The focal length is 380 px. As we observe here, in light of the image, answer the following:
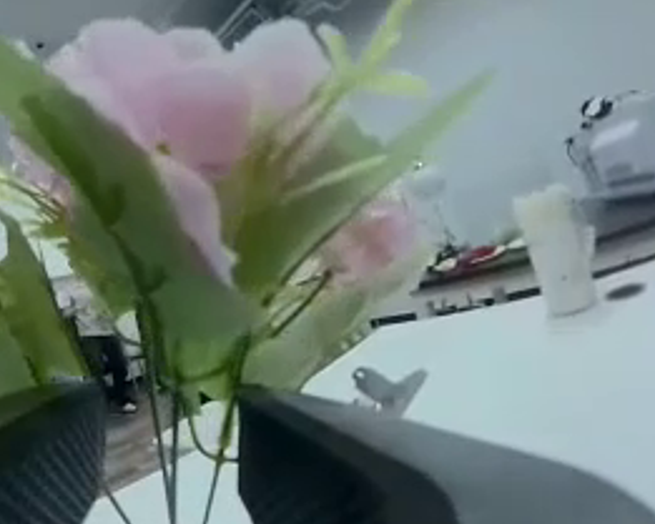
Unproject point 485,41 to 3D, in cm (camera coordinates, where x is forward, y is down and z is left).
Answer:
(275.7, -160.4, -132.9)

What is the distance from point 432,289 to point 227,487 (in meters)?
1.02

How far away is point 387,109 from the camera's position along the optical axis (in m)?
3.29

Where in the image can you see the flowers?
(174, 134)

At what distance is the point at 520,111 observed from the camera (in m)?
2.79

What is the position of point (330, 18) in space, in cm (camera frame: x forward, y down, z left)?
(332.8, -231.3, -17.1)

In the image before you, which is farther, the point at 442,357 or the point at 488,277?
the point at 488,277

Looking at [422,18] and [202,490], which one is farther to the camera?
[422,18]

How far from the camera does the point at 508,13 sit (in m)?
2.60

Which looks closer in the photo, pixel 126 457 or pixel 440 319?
pixel 440 319

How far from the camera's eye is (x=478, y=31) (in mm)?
2755

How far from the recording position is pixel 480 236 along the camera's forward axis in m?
1.49

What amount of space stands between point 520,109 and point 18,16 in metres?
3.99

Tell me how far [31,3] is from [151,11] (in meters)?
1.10

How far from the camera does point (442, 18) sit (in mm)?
2856

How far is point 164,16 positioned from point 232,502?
3.70m

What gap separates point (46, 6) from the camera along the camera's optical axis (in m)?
1.95

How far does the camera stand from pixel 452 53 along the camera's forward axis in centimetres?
291.2
